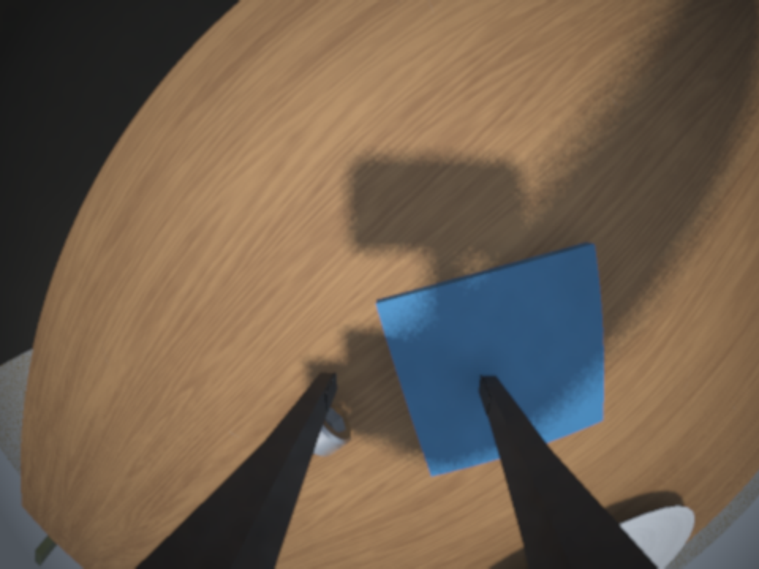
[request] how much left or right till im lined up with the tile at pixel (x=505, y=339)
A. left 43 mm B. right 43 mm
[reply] B. right 43 mm
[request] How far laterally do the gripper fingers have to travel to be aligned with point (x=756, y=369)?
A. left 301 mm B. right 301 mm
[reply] B. right 301 mm
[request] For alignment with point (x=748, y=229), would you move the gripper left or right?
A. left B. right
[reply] B. right
